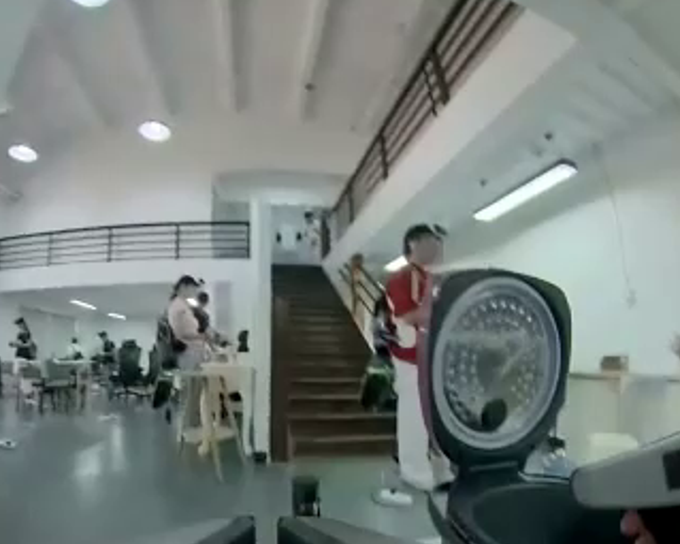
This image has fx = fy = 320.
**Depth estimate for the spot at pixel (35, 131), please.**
4.37 m.

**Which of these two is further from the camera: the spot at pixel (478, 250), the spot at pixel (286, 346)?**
The spot at pixel (478, 250).

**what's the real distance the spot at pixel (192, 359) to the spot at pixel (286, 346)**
0.81 m.

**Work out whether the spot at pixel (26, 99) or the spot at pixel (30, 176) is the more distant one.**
The spot at pixel (30, 176).

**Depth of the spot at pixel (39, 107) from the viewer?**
4.03 m.

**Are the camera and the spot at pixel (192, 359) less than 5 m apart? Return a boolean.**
True

